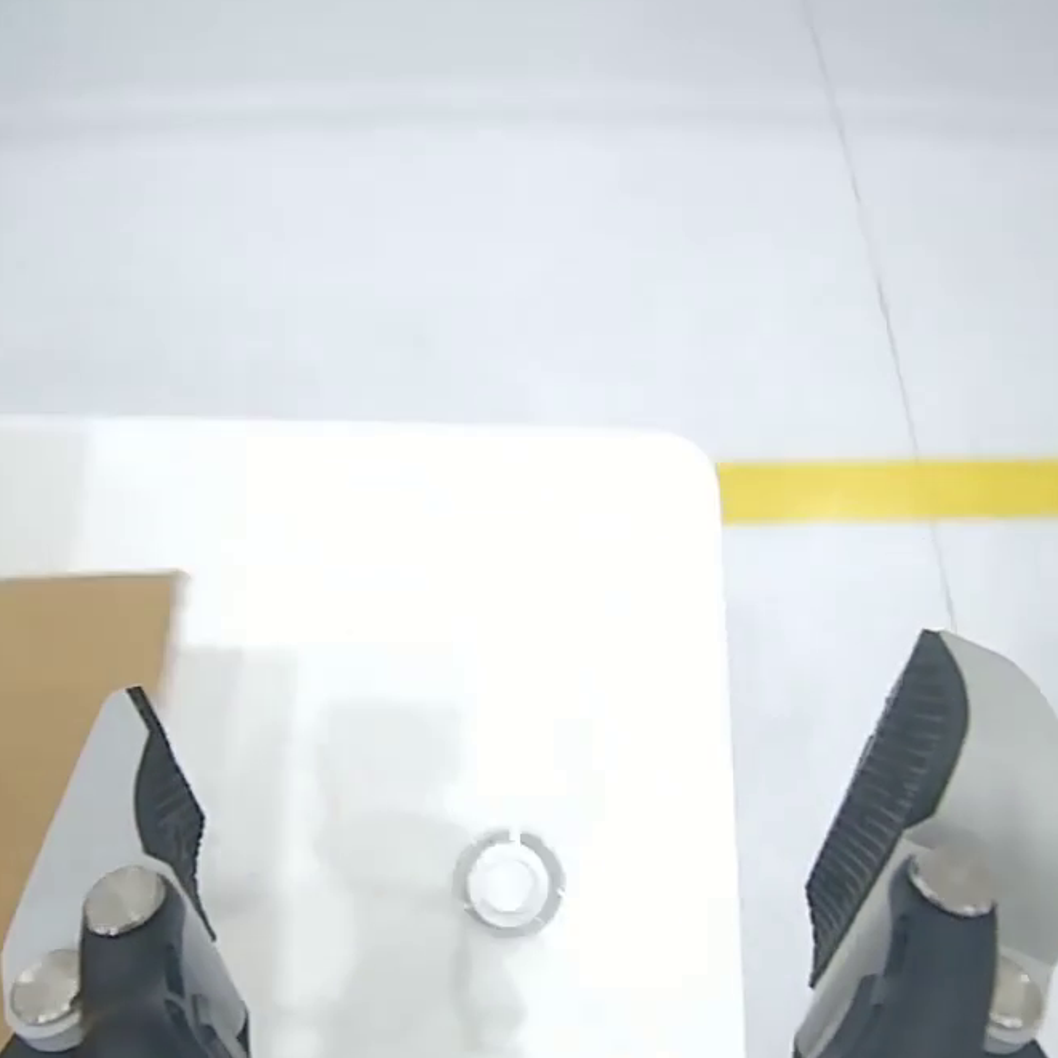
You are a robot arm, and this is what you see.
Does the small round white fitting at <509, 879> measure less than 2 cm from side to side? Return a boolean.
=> False
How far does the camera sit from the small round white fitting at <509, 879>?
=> 34.5 cm
